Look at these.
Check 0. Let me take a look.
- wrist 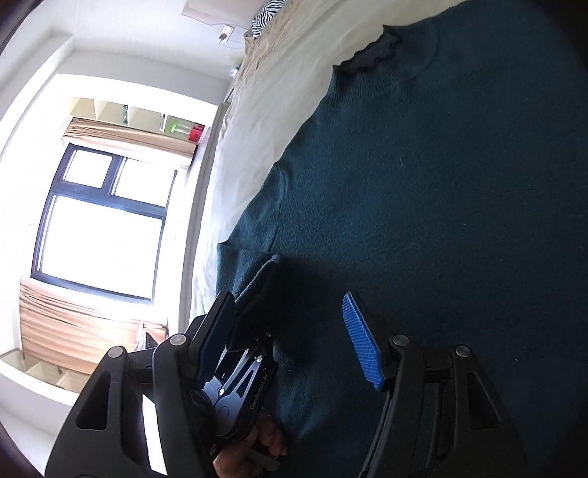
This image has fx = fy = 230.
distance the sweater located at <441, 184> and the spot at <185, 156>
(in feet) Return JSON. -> {"estimate_ft": 8.8}
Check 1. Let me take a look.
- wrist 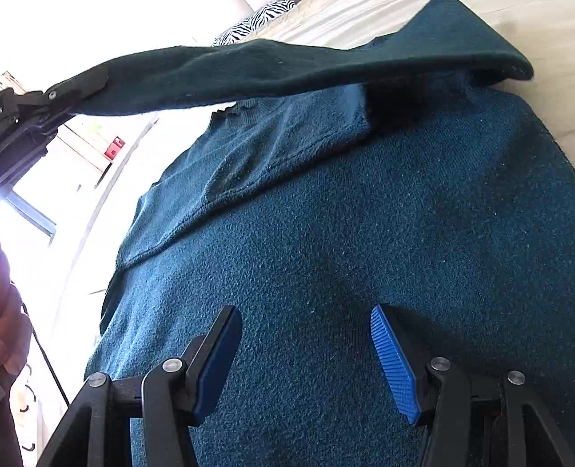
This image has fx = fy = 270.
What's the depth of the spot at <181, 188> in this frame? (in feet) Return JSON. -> {"estimate_ft": 1.1}
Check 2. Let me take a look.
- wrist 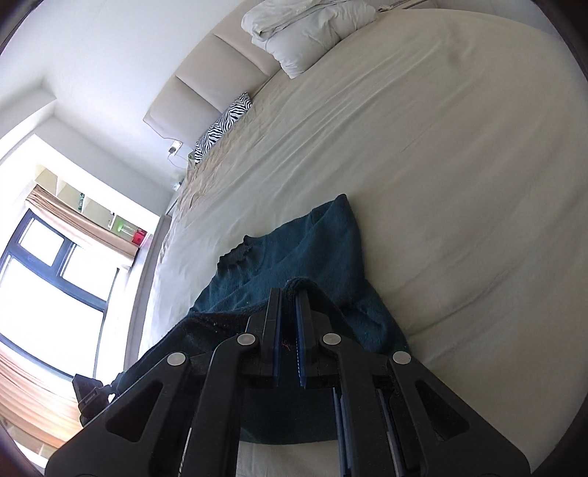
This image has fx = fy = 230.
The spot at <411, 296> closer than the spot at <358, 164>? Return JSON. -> {"estimate": true}
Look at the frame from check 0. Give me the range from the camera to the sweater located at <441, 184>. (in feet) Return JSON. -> {"estimate_ft": 0.4}
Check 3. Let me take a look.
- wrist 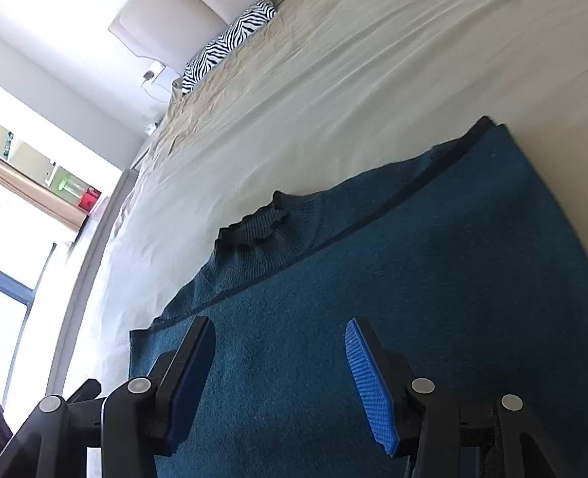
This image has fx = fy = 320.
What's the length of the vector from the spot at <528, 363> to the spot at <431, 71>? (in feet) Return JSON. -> {"estimate_ft": 1.0}
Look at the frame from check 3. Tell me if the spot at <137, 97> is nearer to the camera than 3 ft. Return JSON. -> {"estimate": false}
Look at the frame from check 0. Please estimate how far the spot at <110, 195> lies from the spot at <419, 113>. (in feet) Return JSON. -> {"estimate_ft": 9.5}
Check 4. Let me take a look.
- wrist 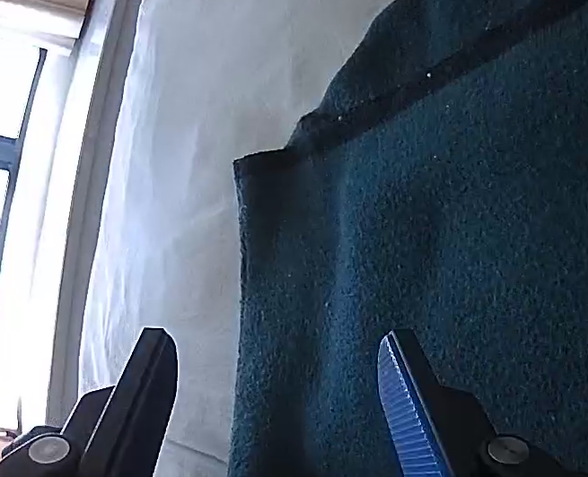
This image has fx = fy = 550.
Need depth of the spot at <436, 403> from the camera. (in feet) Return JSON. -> {"estimate_ft": 0.3}
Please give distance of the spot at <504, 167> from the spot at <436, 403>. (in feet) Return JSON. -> {"estimate_ft": 0.3}
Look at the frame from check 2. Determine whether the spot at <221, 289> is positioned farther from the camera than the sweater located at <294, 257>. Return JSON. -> {"estimate": true}
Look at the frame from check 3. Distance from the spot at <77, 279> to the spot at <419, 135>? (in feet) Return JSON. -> {"estimate_ft": 5.9}
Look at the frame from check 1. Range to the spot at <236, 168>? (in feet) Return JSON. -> {"estimate_ft": 0.8}
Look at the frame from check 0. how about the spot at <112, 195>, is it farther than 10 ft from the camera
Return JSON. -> {"estimate": false}
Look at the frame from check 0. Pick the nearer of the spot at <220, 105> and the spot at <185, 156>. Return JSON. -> {"estimate": "spot at <220, 105>"}
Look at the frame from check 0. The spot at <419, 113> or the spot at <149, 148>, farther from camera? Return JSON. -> {"estimate": "spot at <149, 148>"}
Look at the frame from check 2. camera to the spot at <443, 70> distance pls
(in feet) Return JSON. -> {"estimate_ft": 1.0}
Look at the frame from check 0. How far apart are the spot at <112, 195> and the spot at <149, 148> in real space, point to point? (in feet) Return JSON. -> {"estimate_ft": 2.3}
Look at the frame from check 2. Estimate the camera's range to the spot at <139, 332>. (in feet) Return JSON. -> {"estimate_ft": 4.5}
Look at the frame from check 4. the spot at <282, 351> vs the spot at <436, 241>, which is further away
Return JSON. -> {"estimate": "spot at <282, 351>"}
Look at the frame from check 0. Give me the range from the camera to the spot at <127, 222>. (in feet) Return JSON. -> {"estimate_ft": 7.0}
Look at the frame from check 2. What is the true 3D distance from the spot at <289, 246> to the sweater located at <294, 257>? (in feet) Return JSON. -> {"estimate_ft": 0.1}
